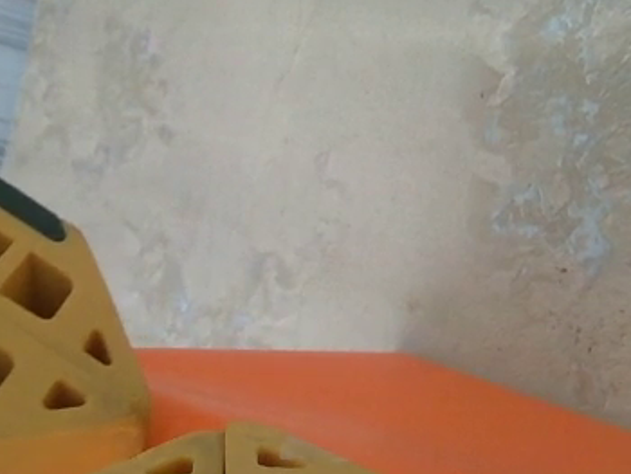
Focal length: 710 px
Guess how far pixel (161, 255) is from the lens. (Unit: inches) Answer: 16.0 inches.
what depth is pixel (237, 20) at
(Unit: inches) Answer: 14.8 inches.
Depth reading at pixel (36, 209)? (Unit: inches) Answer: 4.9 inches.
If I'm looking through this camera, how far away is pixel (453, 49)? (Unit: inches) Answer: 10.8 inches.
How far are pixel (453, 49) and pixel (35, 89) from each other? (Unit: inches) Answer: 16.9 inches.
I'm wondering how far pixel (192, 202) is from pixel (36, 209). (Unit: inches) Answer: 10.5 inches.
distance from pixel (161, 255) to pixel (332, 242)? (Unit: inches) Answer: 5.4 inches.
